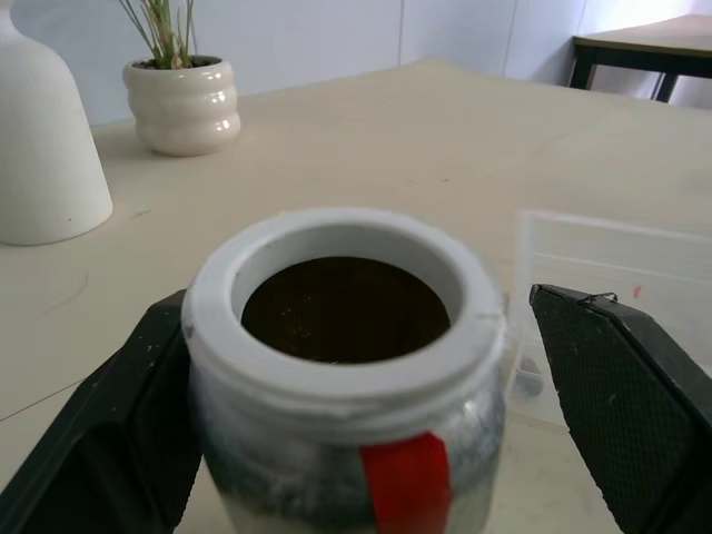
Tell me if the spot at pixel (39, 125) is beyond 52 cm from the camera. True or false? false
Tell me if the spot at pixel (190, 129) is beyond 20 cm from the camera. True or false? true
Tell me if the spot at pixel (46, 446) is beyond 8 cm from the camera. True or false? false
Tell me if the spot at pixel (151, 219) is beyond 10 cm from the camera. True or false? true
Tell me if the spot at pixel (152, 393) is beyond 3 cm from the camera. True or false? true
